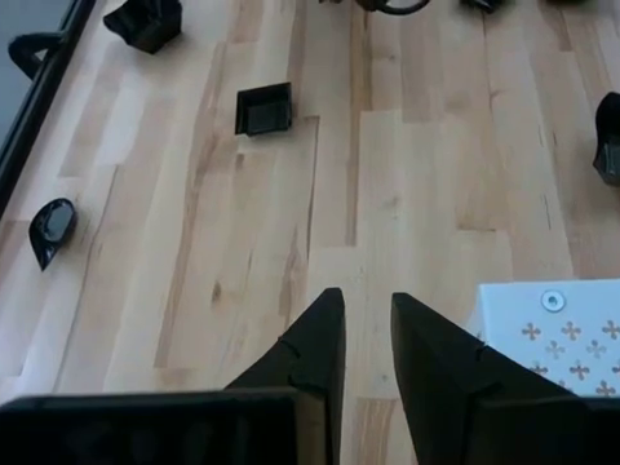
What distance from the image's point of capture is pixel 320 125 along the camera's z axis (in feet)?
1.45

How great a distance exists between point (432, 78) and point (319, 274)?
0.804 ft

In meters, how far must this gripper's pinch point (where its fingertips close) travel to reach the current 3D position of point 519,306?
0.10

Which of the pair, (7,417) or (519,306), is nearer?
(7,417)

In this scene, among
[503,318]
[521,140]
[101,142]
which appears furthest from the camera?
[101,142]

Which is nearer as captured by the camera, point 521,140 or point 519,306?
point 519,306

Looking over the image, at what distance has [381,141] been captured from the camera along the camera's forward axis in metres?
0.42

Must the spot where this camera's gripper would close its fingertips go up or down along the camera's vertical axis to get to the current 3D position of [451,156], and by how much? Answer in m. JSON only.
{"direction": "up", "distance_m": 0.092}

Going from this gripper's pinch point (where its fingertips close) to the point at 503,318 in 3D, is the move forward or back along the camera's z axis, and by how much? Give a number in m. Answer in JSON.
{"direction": "forward", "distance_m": 0.068}

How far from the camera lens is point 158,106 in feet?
1.67

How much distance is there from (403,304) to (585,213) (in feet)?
1.07

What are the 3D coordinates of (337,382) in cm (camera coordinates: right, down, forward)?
(0.5, 2.8, 7.8)

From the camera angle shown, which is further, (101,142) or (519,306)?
(101,142)

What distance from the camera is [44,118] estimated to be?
54.5 centimetres

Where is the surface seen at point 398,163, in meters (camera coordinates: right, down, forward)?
(0.086, -0.067, 0.402)

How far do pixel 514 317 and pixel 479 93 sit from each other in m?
0.31

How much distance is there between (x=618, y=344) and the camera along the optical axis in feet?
0.53

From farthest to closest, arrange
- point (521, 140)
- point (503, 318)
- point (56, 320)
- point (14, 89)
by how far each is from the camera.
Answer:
point (14, 89) > point (56, 320) > point (521, 140) > point (503, 318)

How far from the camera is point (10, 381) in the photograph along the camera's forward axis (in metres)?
0.39

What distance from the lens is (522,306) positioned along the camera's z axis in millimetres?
177

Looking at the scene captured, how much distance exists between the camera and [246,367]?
0.35 meters

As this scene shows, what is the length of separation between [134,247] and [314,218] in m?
0.18

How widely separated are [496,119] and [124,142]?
0.41 m

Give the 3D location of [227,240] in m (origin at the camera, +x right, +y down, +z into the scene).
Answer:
(-0.078, 0.008, 0.406)

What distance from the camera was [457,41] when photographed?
0.45 m

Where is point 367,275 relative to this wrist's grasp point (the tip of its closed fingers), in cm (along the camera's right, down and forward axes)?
(3.4, 1.7, 25.1)

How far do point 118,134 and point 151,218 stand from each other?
13.5 cm
